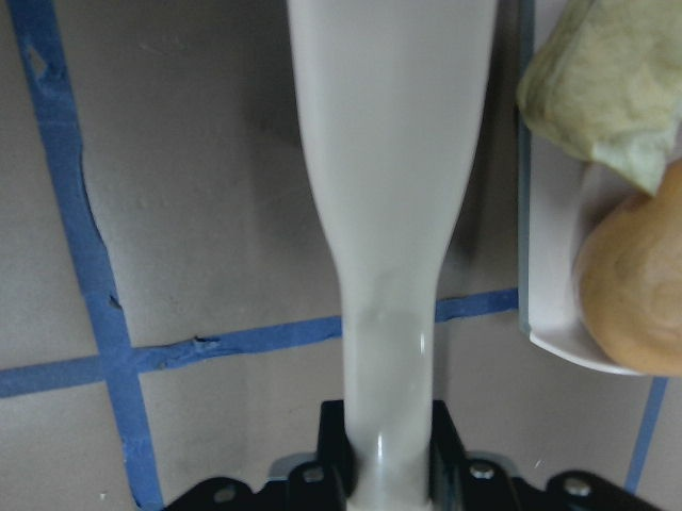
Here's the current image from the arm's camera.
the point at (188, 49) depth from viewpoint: 0.13 m.
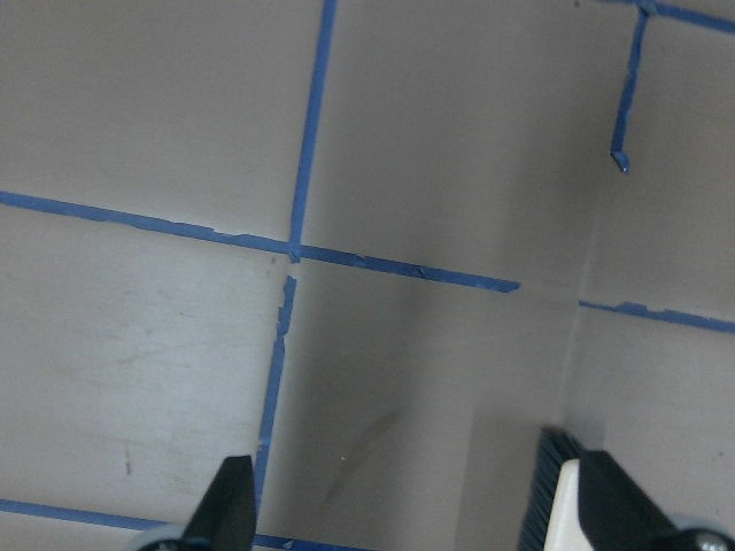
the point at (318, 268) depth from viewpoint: 0.42 m.
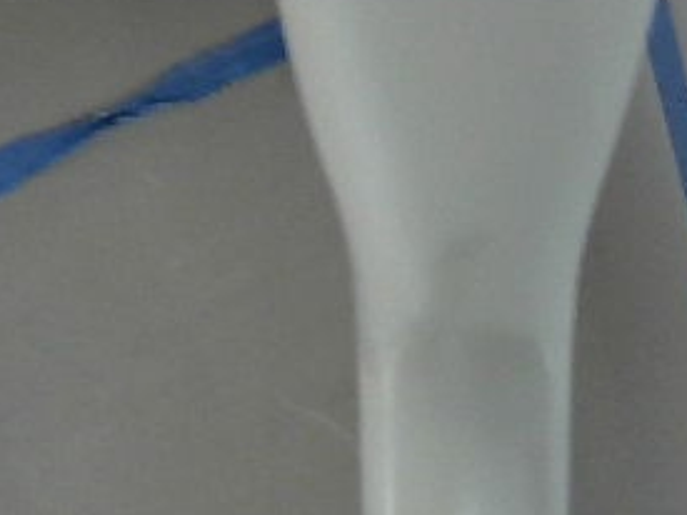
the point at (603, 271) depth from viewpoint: 0.33 m.
